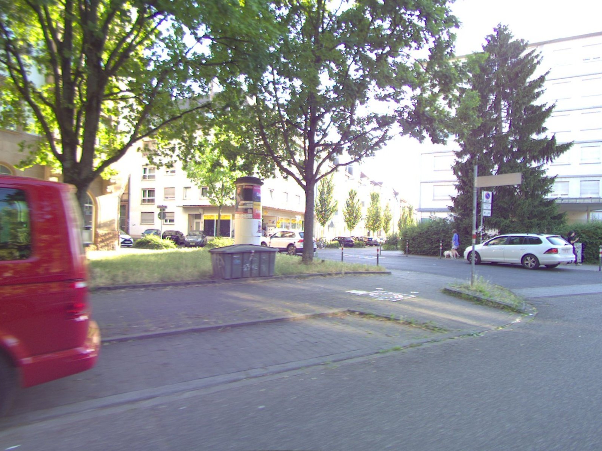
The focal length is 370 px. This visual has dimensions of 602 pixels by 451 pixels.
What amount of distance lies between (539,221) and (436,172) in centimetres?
1797

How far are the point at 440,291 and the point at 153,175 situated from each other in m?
40.5

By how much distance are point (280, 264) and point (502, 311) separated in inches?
239

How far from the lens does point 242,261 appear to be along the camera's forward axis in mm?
9738

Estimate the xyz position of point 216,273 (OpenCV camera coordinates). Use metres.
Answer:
(-2.24, 1.22, 9.63)

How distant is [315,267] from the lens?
37.7 feet

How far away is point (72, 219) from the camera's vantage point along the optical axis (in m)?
3.15

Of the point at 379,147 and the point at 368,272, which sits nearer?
the point at 368,272

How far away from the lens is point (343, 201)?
221ft

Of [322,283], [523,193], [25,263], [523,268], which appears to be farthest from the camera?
[523,193]

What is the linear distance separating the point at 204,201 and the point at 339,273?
103 feet

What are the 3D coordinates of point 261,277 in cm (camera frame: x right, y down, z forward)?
(-110, 136, 1005)

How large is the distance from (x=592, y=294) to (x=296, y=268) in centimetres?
773

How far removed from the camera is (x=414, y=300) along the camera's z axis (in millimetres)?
7905

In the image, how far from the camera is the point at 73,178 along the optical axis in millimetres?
9067

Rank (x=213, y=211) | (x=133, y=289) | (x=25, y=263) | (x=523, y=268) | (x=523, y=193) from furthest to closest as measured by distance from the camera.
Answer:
(x=213, y=211) > (x=523, y=193) > (x=523, y=268) > (x=133, y=289) > (x=25, y=263)

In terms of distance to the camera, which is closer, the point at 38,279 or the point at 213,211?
the point at 38,279

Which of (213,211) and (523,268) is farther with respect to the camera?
(213,211)

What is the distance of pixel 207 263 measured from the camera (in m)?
12.0

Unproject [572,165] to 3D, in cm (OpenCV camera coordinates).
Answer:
(2438, -516, 3468)

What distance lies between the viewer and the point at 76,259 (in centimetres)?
309

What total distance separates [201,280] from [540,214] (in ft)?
68.0

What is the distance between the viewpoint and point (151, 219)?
43020 millimetres
